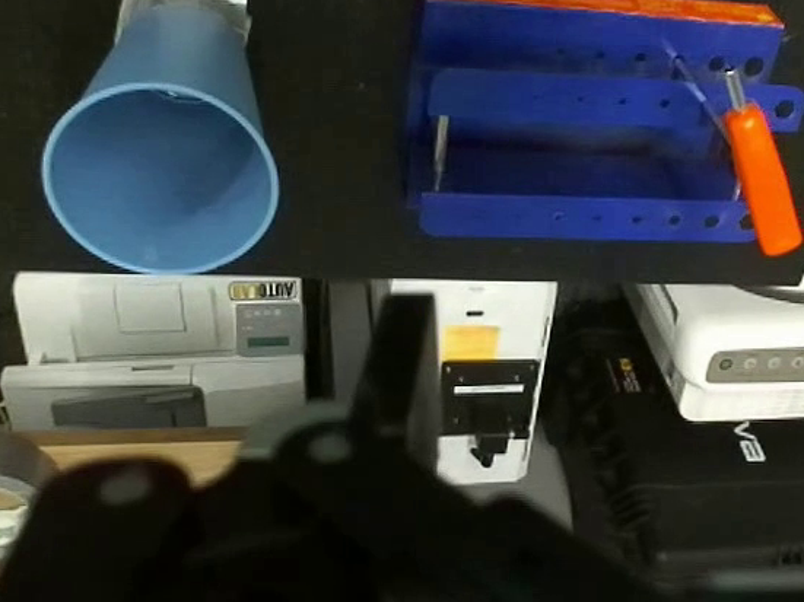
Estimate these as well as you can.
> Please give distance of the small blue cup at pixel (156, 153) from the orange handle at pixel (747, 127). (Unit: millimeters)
267 mm
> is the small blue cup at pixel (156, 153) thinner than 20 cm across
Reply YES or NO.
YES
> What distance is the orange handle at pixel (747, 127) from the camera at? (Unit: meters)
0.418 m
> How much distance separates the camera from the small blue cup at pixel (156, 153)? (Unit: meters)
0.490 m
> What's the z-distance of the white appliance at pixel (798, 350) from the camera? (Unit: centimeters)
146.3 cm
